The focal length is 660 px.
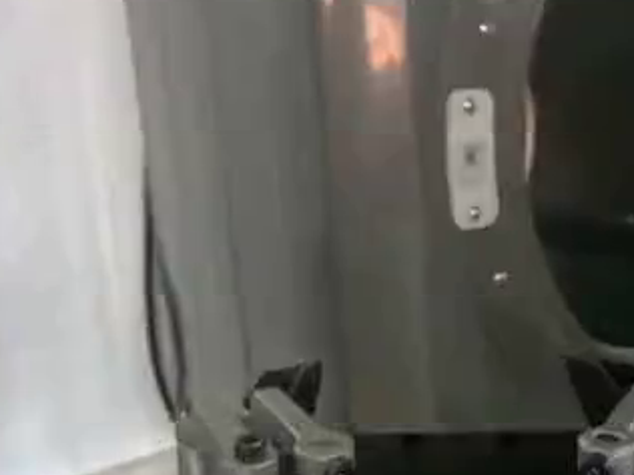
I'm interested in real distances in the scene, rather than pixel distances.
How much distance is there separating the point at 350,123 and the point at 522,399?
21.1 centimetres

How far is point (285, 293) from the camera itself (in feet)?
1.530

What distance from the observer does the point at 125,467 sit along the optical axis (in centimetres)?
109.2

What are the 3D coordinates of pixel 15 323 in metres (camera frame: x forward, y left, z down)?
(0.998, 0.414, 0.119)

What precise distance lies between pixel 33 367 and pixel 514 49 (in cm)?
87.0

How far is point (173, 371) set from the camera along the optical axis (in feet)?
3.415

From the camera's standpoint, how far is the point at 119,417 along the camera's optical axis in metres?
1.077

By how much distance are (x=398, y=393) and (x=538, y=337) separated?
10.5cm

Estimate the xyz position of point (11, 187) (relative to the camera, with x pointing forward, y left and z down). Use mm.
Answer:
(968, 409, -70)

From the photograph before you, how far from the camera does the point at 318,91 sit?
1.178 feet

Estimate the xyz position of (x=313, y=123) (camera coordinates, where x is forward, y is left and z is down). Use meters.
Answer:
(0.369, 0.000, -0.063)

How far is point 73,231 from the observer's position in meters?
1.007

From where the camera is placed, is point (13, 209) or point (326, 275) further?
point (13, 209)

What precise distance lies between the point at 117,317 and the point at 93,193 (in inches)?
7.48

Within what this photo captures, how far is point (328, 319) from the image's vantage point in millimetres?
400

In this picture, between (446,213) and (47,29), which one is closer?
(446,213)

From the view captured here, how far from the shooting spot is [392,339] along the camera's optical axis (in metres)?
0.382

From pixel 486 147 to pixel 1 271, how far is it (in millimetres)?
801

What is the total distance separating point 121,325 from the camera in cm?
105.5

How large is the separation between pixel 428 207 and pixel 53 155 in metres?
0.749

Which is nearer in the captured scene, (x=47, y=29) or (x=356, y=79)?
(x=356, y=79)
